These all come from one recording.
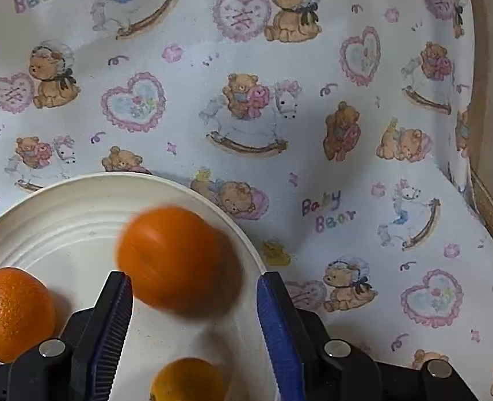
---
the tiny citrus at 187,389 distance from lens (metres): 0.11
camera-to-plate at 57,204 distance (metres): 0.19
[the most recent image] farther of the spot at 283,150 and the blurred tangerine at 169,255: spot at 283,150
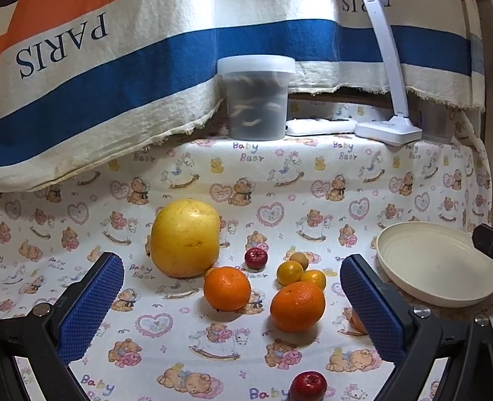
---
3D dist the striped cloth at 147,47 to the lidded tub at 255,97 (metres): 0.14
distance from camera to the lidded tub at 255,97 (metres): 0.29
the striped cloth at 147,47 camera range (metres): 0.23
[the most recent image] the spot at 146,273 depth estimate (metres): 0.29
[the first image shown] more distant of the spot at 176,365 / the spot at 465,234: spot at 465,234
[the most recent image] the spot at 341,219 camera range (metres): 0.35
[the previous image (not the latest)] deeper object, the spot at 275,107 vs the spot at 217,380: spot at 275,107
